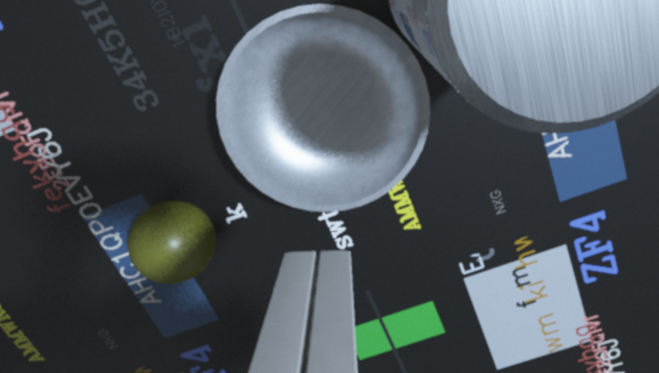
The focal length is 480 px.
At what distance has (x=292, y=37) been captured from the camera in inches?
8.34

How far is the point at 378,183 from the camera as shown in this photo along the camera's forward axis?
0.227 m

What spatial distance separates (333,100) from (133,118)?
0.099m

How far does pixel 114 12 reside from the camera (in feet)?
0.723

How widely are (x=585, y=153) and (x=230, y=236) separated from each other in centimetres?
19.2

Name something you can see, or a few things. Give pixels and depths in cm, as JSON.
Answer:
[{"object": "can", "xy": [558, 10], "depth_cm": 9.9}, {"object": "bowl", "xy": [323, 107], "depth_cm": 23.0}, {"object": "ball", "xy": [172, 242], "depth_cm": 22.5}]

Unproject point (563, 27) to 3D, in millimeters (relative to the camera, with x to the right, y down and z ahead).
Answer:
(51, -35, 100)

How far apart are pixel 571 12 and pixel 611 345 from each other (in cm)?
26.0

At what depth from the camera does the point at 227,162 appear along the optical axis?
0.248m

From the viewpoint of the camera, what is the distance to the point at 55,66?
23.1 centimetres

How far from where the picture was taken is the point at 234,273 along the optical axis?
275 mm

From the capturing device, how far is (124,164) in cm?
25.0

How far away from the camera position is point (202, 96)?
0.234m

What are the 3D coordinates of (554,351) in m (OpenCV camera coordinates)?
(0.137, 0.100, 0.289)
